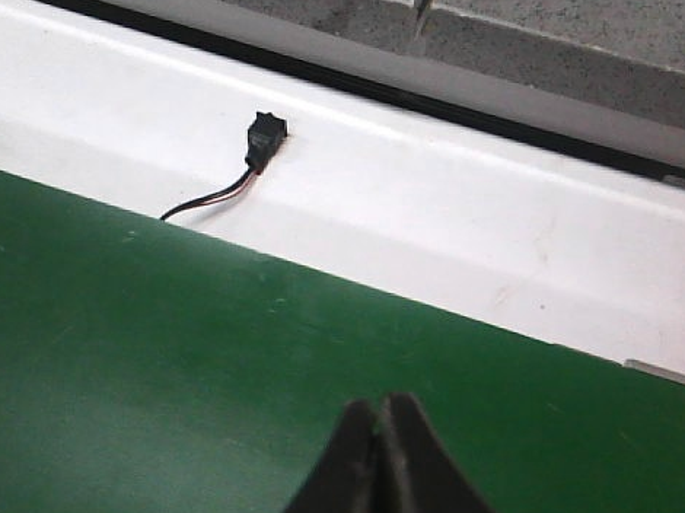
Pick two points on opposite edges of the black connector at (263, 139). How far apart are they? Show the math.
Real span ~ 3.8 cm
Endpoints: (250, 167), (275, 116)
Span in pixels = sqrt((275 - 250)**2 + (167 - 116)**2) = 57 px
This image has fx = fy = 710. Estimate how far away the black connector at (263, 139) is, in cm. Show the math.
Depth = focal length * real span / span in pixels = 710 * 3.8 / 57 = 47.3 cm
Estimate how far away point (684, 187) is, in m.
0.457
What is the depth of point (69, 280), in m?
0.330
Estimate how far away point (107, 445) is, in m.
0.293
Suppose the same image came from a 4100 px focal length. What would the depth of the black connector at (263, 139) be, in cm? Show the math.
Depth = focal length * real span / span in pixels = 4100 * 3.8 / 57 = 273.3 cm
